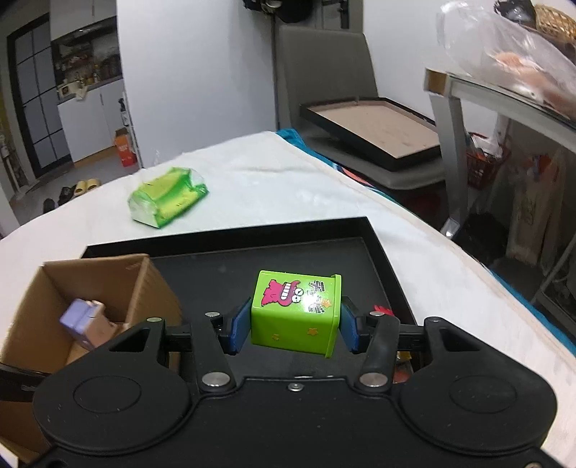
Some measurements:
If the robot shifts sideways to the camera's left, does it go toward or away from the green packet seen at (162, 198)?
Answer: Toward.
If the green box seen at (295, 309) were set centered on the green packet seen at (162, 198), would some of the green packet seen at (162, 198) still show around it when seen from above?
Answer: Yes.
